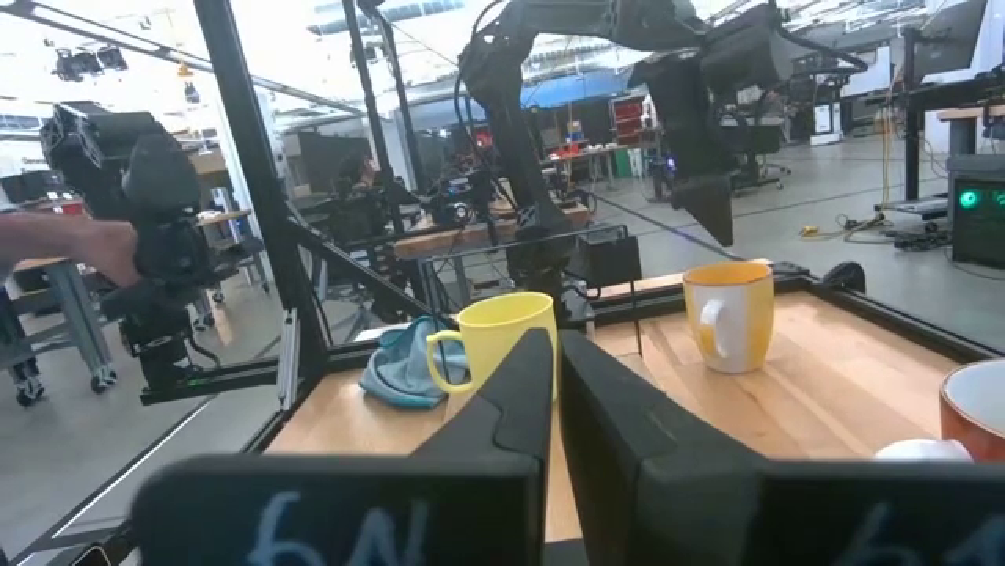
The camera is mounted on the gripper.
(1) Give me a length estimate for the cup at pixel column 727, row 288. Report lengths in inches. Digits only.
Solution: 4.8
